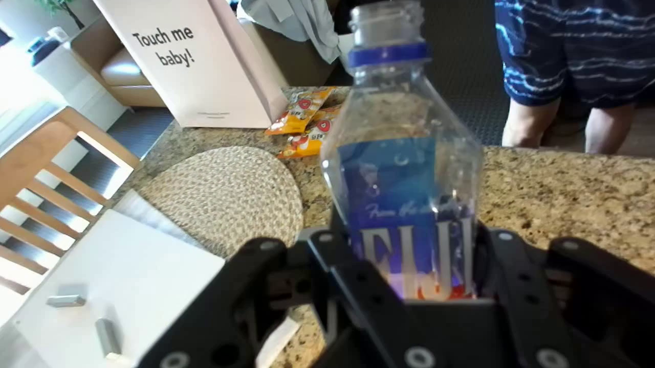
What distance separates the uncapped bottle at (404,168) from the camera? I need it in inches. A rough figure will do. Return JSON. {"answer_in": 5}
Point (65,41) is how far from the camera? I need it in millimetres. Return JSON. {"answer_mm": 2774}
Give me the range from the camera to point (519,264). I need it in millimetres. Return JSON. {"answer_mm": 103}
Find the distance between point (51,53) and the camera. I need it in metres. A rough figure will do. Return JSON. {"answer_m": 2.70}
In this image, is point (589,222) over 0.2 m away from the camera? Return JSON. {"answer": true}
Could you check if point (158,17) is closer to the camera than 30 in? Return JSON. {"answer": true}
